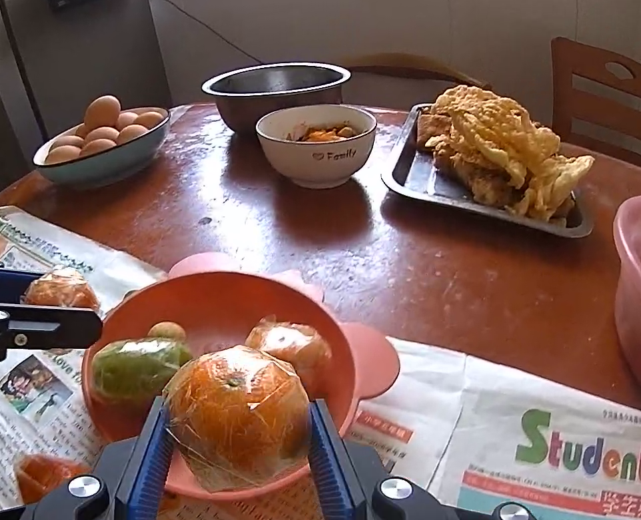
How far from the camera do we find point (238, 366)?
0.341 ft

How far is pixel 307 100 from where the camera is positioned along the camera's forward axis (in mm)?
437

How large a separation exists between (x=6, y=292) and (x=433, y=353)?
0.776 ft

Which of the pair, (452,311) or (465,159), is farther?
(465,159)

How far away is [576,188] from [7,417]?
529mm

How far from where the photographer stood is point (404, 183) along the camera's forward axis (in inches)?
15.59

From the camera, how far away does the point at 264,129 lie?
0.397 meters

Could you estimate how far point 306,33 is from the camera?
1073mm

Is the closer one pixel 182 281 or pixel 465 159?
pixel 182 281

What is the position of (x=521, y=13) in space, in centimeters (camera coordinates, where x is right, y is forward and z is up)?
(59.8, 89.7, 69.6)

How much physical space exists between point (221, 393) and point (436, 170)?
14.93 inches

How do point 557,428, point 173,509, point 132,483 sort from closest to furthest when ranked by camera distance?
point 132,483 < point 173,509 < point 557,428

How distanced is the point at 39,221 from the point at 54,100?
592 millimetres

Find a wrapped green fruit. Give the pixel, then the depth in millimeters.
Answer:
(138, 367), 172 millimeters

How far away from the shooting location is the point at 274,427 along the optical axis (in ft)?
0.312

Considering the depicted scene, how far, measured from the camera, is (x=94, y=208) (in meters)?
0.393

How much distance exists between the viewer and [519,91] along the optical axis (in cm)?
103.0

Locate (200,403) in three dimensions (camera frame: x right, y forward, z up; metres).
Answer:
(-0.029, 0.094, -0.036)
